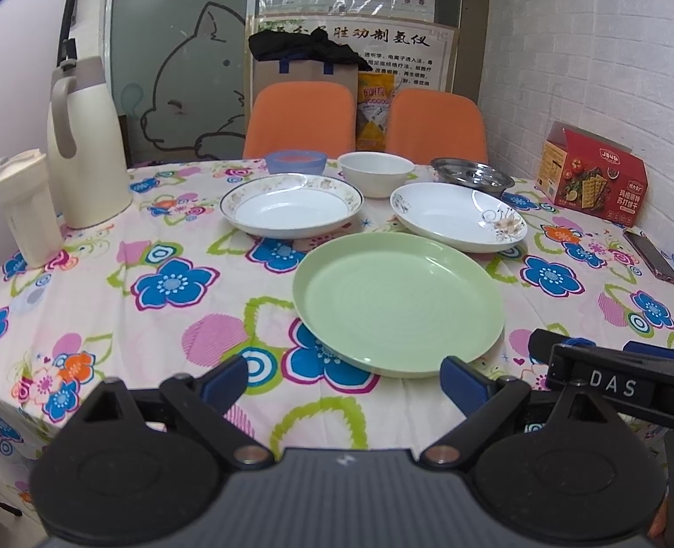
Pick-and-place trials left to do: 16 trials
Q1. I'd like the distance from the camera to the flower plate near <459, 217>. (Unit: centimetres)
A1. 42.8 centimetres

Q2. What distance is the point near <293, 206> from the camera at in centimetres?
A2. 42.9 centimetres

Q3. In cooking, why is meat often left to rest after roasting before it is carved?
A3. Resting helps the meat hold on to more of its juices when it is cut.

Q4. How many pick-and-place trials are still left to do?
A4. There are 16 trials left to do.

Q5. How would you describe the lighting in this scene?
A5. Bright, even indoor lighting

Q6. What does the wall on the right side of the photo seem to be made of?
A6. It seems to be made of white-painted brick or brick-patterned paneling.

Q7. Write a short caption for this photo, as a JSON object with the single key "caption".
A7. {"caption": "A gripper facing dishes on a table with a colorful floral cloth"}

